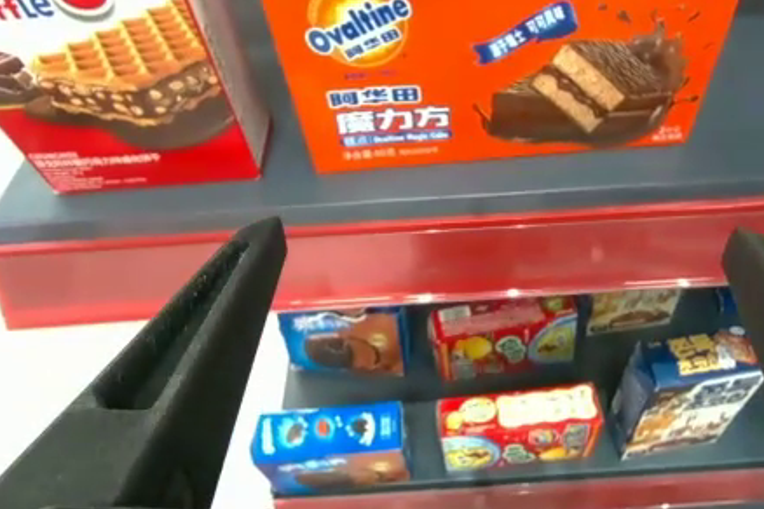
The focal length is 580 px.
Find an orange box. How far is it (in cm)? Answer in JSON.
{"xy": [480, 56], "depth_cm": 22.1}
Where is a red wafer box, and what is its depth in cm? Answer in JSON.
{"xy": [100, 67], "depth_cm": 21.3}
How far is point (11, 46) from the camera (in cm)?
20.4
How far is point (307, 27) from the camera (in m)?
0.207
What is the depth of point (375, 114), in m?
0.240
